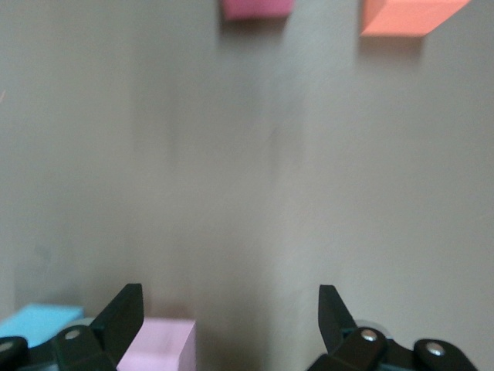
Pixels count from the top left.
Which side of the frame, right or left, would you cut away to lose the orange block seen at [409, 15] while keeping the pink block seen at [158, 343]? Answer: Right
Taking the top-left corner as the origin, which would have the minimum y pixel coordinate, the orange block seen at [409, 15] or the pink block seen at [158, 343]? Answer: The orange block
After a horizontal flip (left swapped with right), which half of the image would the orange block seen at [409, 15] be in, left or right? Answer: Left
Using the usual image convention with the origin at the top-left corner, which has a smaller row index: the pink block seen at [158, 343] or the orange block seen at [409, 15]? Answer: The orange block
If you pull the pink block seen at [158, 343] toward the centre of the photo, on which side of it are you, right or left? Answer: Right
